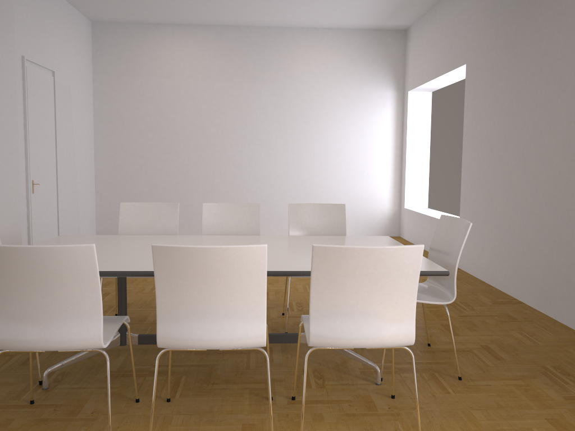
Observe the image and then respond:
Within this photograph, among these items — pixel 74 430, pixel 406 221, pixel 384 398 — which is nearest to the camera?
pixel 74 430

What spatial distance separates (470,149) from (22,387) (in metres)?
4.98

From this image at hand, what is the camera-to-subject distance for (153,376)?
293 centimetres

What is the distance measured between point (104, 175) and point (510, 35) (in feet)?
20.8

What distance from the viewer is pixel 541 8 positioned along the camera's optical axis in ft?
14.2

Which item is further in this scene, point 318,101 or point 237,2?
point 318,101

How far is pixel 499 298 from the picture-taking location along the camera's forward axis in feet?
15.5

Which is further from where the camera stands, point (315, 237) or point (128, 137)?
point (128, 137)

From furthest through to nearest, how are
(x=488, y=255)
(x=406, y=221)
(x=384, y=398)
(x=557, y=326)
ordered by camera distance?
(x=406, y=221)
(x=488, y=255)
(x=557, y=326)
(x=384, y=398)

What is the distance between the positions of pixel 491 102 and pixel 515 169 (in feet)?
2.95

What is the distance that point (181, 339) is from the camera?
2126 millimetres

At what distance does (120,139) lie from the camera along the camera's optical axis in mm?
8261

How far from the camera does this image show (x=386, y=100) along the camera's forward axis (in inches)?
332

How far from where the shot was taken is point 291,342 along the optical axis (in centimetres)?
314

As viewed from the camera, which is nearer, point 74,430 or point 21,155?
point 74,430

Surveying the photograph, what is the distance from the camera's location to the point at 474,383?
114 inches

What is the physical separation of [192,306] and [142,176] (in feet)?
21.6

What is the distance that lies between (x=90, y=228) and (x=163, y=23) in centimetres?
355

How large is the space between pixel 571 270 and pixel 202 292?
314cm

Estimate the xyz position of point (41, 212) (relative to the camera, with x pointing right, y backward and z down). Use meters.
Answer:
(-3.08, -6.23, 0.10)

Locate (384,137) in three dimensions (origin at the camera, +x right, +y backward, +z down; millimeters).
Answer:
(1653, -8499, -1150)

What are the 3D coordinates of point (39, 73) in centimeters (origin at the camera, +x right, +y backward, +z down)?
(-306, -613, -162)

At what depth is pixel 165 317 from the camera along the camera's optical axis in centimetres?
213
